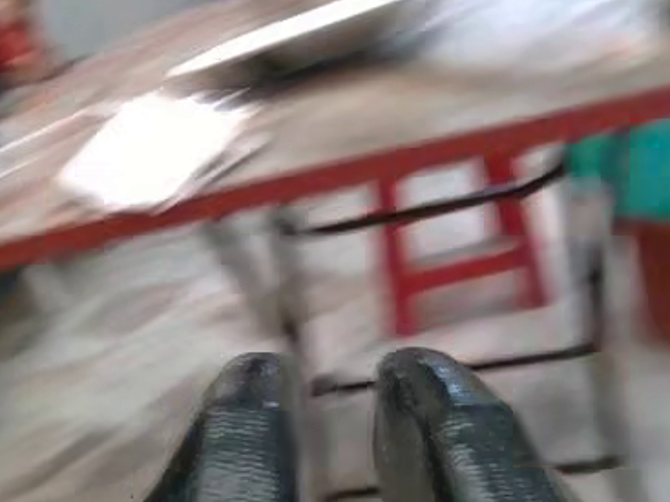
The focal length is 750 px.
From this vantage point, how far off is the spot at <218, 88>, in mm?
About 586mm
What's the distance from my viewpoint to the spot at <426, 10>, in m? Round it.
About 0.56m
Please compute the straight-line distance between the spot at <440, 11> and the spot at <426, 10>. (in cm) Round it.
About 4cm
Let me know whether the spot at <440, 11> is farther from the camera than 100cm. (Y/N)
N
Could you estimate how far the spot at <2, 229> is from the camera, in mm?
About 481mm
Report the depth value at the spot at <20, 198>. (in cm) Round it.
About 51cm
